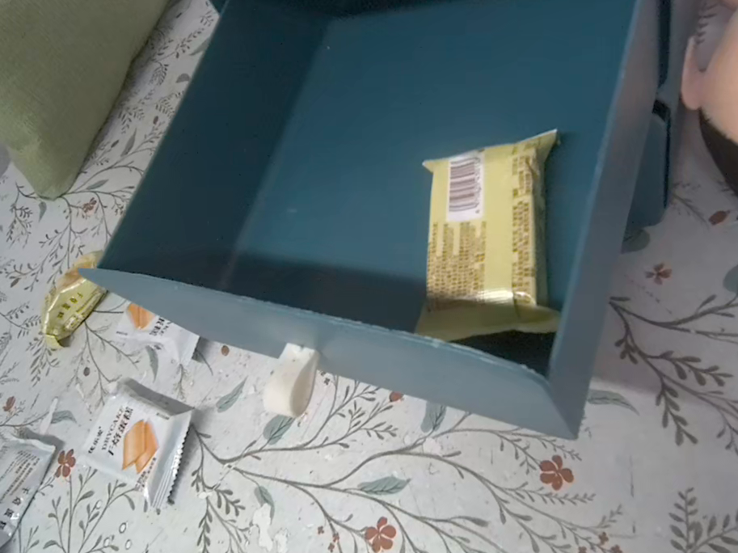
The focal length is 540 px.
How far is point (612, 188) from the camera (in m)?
0.156
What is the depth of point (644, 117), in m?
0.186
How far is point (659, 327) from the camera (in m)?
0.253
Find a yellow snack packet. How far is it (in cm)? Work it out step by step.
Pixel: (487, 189)
Edges: (486, 148), (487, 333)
Apparent size = sqrt((487 - 486)**2 + (333 - 148)**2) = 185 px
Real size ~ 7.2 cm
Depth = focal length * real size / apparent size = 540 * 7.2 / 185 = 21.0 cm
